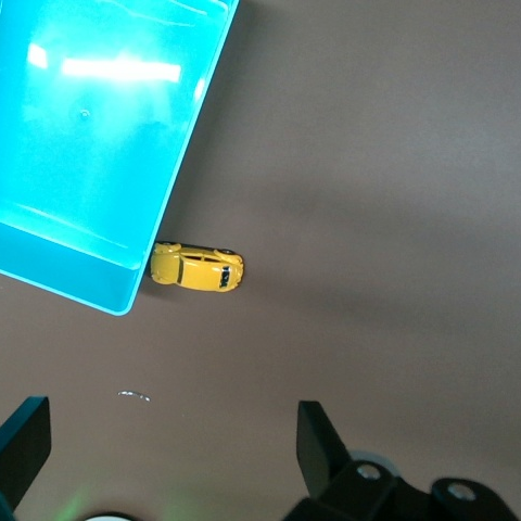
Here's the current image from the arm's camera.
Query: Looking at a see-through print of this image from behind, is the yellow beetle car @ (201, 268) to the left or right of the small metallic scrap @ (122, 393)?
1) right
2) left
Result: 2)
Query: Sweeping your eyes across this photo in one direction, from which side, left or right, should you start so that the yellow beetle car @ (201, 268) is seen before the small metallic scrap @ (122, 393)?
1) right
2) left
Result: 1)
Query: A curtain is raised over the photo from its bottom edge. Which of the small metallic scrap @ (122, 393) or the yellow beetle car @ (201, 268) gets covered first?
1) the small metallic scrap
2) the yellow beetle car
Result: 1)
